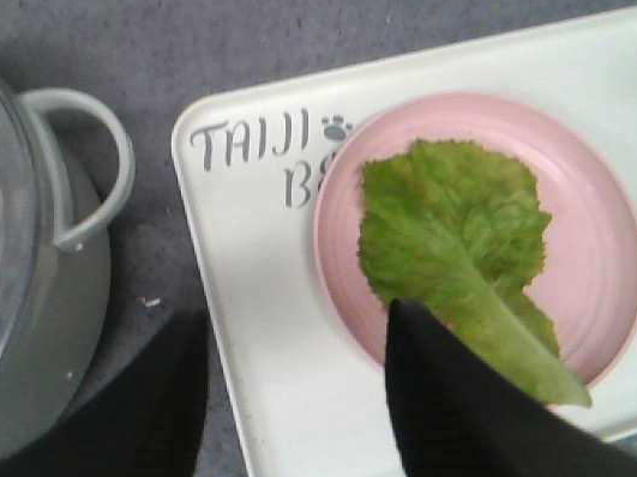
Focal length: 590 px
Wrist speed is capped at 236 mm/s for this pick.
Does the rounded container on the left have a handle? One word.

Yes

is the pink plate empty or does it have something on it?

not empty, something's on it

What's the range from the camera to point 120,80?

39.1 centimeters.

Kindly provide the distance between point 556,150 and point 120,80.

29.2 centimeters.

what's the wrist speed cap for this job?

236 mm/s

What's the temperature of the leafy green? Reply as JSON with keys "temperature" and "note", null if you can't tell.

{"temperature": null, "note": "can't tell from the photo"}

